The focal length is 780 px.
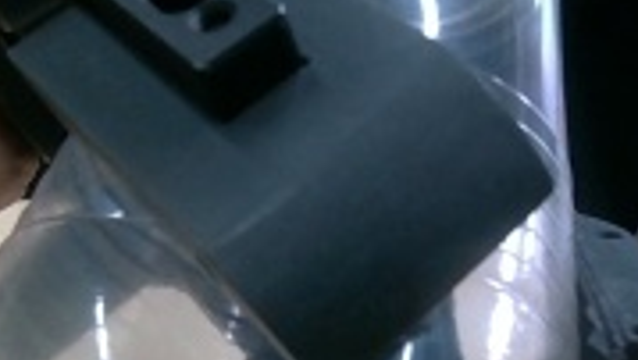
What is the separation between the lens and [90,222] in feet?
0.269

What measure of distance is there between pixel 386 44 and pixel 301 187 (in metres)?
0.014

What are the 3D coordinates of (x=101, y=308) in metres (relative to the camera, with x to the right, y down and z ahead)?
(-0.020, 0.012, 0.076)

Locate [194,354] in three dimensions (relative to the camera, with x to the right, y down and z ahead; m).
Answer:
(-0.011, 0.016, 0.071)

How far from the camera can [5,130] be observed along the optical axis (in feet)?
0.431

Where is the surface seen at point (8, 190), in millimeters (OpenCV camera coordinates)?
(-49, 2, 134)

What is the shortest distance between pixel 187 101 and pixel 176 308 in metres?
0.022

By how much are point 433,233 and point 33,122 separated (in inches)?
3.65

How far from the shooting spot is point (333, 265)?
2.12 inches

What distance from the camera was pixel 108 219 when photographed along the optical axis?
0.266ft

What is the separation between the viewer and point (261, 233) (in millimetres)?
53

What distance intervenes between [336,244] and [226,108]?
0.013 m

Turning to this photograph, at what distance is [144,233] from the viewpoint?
7.9 cm

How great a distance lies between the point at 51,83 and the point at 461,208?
0.035 metres

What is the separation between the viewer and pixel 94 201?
0.083 m

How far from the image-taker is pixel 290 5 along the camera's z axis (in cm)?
6.6

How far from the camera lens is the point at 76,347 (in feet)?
0.241
